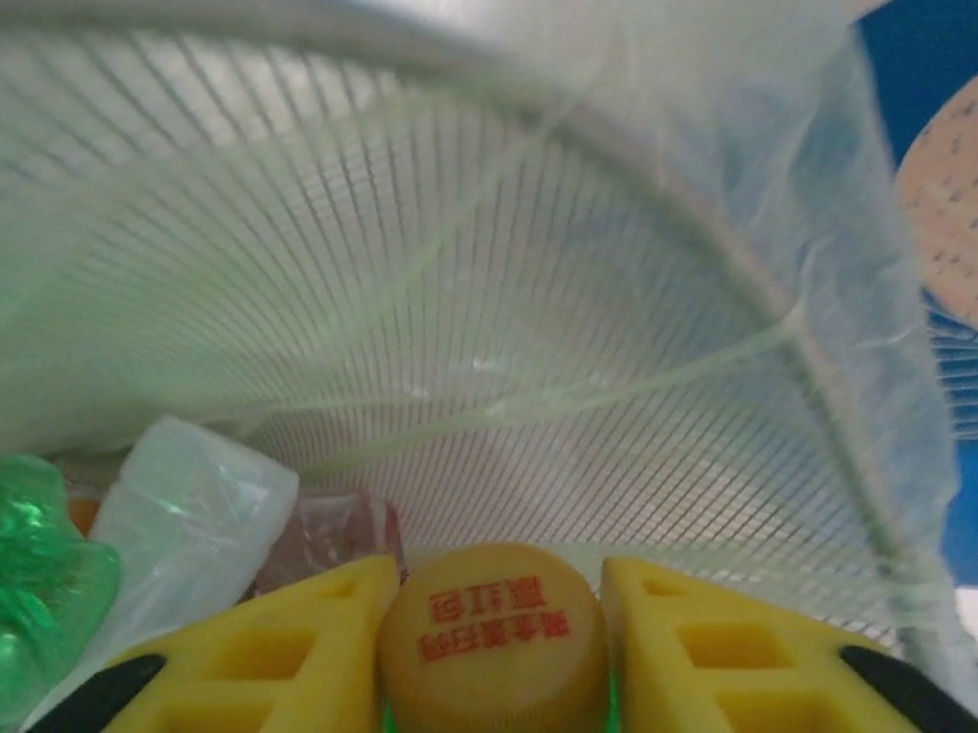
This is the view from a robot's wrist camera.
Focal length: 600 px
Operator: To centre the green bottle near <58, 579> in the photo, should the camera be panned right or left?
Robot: left
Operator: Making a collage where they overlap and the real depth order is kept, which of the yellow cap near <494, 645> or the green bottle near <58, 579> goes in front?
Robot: the yellow cap
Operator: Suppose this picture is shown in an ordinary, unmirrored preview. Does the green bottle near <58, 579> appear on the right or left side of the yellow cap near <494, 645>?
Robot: left
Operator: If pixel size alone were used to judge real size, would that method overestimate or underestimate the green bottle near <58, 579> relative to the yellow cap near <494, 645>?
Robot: underestimate
